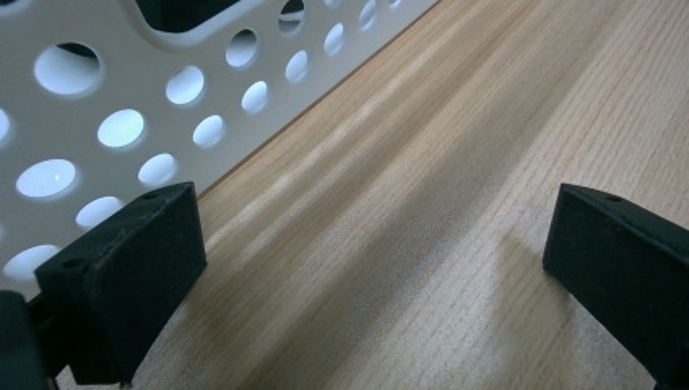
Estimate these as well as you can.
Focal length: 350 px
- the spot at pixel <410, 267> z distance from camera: 100mm.
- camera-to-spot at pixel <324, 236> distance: 104mm.
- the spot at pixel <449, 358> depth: 89mm.
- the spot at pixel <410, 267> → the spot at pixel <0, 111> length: 94mm.
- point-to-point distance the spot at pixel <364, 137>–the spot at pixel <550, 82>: 75mm.
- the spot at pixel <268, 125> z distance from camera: 116mm.
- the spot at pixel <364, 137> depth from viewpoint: 120mm.
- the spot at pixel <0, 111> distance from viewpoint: 62mm.
